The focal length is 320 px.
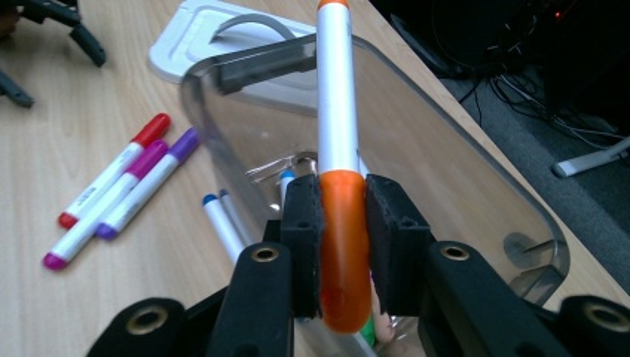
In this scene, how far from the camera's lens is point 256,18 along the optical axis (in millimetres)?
393

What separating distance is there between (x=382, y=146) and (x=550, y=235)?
151 mm

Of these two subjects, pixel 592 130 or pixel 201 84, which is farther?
pixel 592 130

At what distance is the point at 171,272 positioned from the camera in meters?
0.259

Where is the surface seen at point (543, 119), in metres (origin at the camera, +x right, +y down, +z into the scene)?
(1.203, -0.309, 1.687)

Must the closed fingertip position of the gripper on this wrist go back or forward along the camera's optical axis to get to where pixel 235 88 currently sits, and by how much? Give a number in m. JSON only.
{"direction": "forward", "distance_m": 0.127}

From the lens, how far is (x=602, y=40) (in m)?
1.412

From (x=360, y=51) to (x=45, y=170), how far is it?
293 millimetres

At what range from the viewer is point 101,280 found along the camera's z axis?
0.804ft

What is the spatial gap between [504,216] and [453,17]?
1.554 m

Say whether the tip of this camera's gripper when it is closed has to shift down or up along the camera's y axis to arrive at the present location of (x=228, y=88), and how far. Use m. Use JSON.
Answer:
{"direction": "up", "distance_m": 0.072}

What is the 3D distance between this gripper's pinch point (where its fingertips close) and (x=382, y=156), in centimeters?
21.4

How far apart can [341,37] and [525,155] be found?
165.5 cm

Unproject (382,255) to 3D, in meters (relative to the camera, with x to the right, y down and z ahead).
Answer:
(0.017, 0.019, 0.082)

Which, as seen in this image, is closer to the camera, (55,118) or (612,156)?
(55,118)

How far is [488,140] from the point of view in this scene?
1.440ft

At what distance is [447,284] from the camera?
61 millimetres

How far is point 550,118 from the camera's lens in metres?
1.555

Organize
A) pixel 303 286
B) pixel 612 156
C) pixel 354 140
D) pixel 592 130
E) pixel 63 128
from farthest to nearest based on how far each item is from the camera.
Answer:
1. pixel 592 130
2. pixel 612 156
3. pixel 63 128
4. pixel 354 140
5. pixel 303 286

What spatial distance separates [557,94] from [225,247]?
6.053ft

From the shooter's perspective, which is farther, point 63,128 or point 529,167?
point 529,167

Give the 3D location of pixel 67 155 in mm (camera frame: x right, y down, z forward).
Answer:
(-226, -21, 293)

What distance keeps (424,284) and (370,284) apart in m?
0.023

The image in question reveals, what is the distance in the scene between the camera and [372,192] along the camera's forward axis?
96 mm

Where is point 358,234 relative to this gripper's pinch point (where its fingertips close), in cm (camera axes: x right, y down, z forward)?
(0.4, 1.0, -1.5)

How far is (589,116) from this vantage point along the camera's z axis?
177.4cm

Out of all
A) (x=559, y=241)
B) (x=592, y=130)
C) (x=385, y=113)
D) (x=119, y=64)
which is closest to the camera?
(x=559, y=241)
